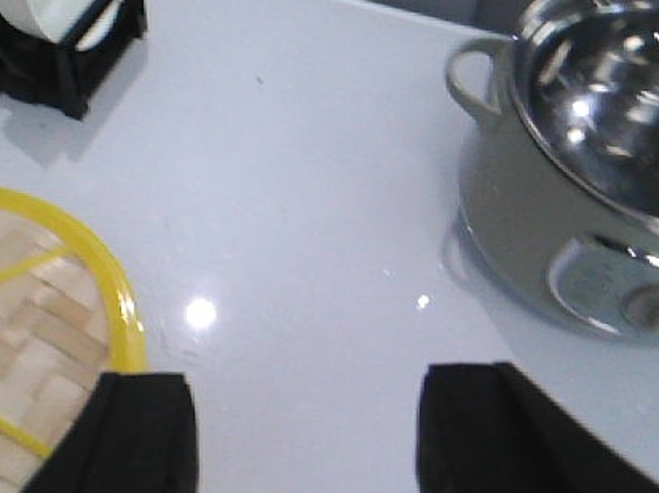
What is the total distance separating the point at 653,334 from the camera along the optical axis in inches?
19.37

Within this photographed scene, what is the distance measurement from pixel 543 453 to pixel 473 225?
47.1cm

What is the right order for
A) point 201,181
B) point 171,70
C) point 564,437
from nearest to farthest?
point 564,437 → point 201,181 → point 171,70

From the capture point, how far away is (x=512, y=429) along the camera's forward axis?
0.100 metres

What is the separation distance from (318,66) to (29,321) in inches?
13.32

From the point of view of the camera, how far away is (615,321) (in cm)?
49.5

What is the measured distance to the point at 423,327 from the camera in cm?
55.1

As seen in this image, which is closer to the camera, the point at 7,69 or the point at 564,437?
the point at 564,437

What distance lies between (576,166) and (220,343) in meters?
0.251

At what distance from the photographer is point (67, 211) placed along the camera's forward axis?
0.572 metres

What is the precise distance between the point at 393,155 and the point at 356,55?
118 mm

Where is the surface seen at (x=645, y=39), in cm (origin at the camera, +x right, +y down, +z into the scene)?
(20.8, -13.7, 52.8)

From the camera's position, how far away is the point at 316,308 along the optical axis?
55.0cm

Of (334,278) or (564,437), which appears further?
(334,278)

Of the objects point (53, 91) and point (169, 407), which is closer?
point (169, 407)

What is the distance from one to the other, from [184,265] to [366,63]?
0.261 m

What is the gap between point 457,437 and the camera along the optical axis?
0.098 m

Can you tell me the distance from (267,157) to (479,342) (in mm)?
216

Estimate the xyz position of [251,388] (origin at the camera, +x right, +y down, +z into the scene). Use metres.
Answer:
(-0.051, 0.092, 0.511)

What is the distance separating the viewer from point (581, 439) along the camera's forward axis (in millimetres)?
92

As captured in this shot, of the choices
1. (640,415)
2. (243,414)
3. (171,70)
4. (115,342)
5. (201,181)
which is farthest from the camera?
(171,70)

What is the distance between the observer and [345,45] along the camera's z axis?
70.2 centimetres

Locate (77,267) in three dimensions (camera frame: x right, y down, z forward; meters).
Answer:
(-0.161, 0.013, 0.497)
